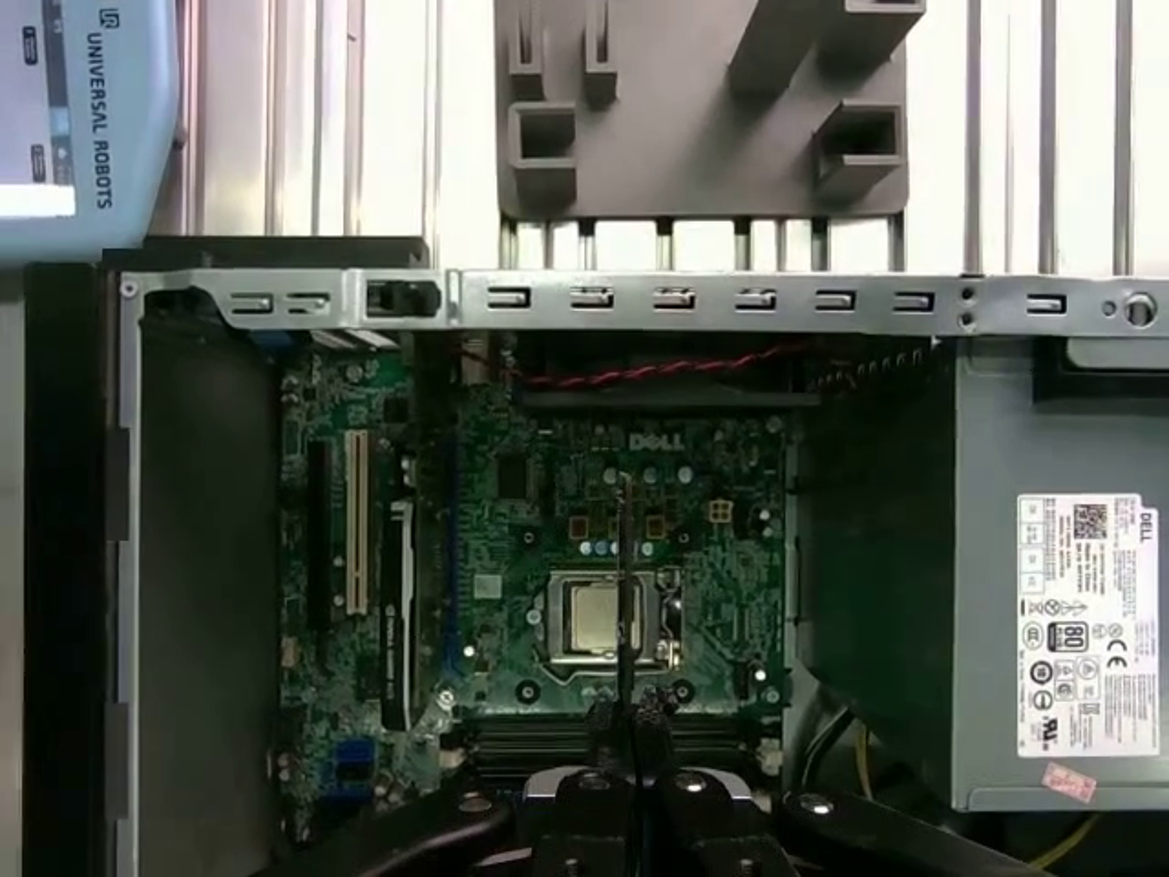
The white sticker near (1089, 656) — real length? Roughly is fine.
8 cm.

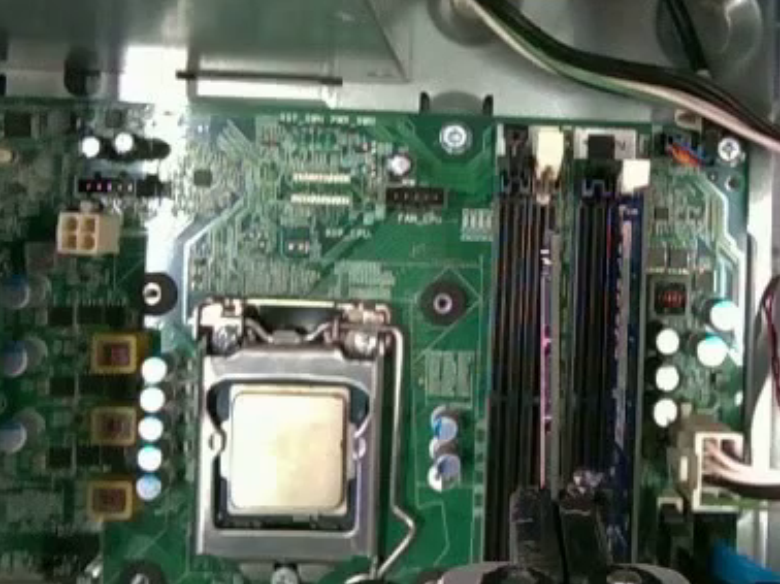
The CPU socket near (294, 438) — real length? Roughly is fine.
6 cm.

